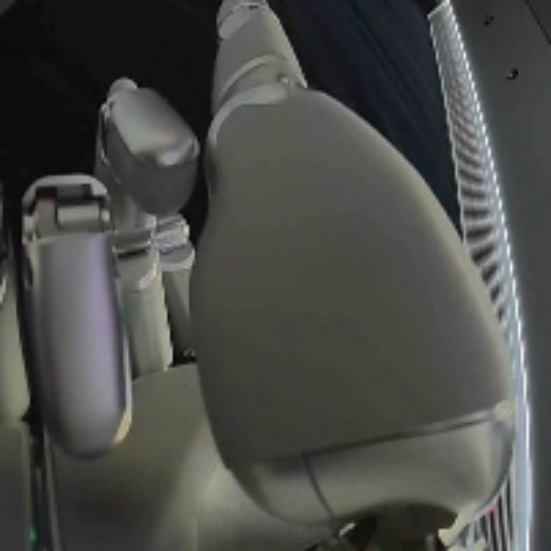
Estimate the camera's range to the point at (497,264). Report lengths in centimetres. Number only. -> 174.5
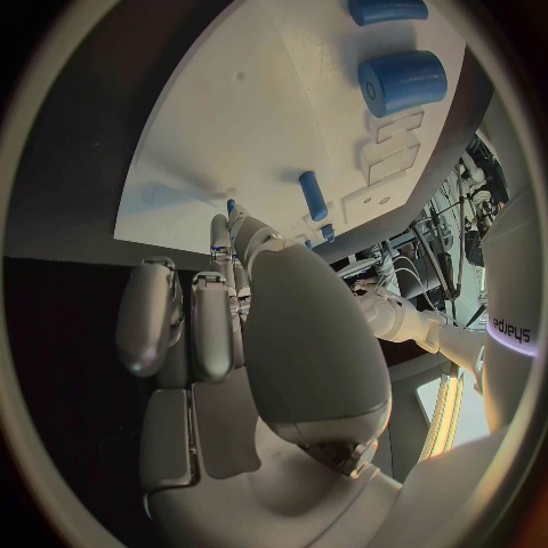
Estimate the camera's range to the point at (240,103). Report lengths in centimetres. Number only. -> 7.4
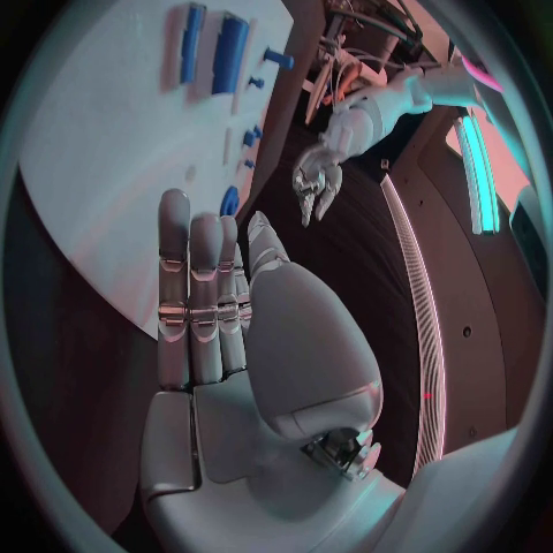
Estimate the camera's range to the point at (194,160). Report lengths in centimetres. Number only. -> 14.8
